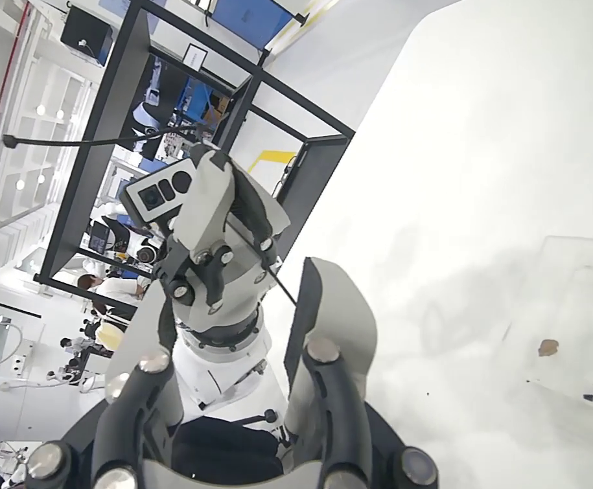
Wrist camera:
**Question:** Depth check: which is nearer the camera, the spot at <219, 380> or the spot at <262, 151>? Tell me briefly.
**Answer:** Should be the spot at <219, 380>.

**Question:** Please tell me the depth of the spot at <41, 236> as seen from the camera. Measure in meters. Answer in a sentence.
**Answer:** It's 4.7 m away.

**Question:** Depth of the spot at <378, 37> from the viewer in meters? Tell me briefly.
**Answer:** Somewhere near 2.0 m.

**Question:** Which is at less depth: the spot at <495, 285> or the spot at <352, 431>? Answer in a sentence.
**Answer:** The spot at <352, 431> is nearer.

